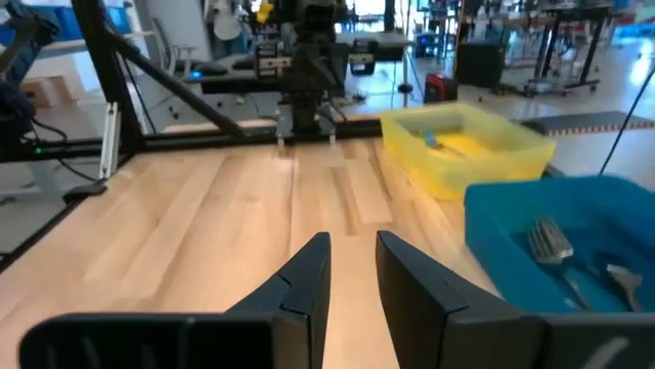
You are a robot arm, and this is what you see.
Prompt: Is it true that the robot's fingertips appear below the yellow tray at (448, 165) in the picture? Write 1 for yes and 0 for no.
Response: 1

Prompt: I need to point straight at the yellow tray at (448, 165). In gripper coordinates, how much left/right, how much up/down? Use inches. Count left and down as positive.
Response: (-6.0, 2.9)

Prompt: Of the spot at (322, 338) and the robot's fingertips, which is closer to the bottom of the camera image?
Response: the spot at (322, 338)

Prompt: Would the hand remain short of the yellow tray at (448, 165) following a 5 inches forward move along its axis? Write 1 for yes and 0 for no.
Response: 1

